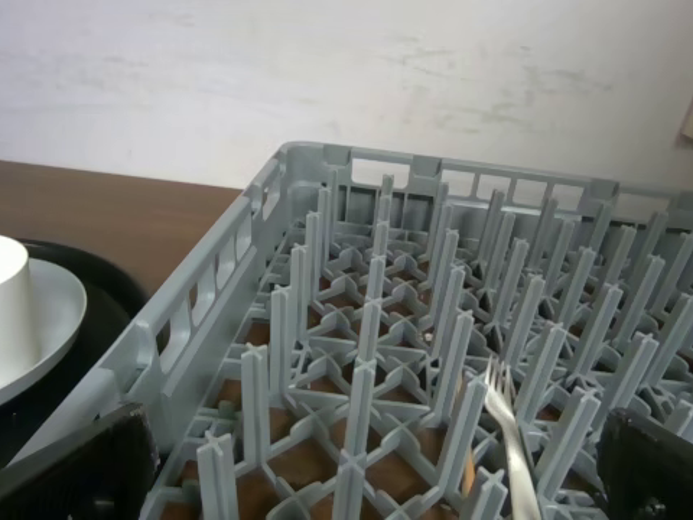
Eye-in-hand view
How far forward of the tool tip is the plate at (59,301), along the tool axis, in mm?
238mm
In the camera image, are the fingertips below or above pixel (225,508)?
above
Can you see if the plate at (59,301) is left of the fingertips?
yes
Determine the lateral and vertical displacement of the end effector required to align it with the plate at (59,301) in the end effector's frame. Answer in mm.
left: 245mm; down: 107mm
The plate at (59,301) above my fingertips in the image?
yes
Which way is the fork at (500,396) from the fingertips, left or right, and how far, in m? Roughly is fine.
right: 0.08m
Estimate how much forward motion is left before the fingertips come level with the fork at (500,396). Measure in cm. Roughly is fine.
17cm
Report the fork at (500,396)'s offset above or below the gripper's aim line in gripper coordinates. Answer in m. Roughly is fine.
down: 0.14m
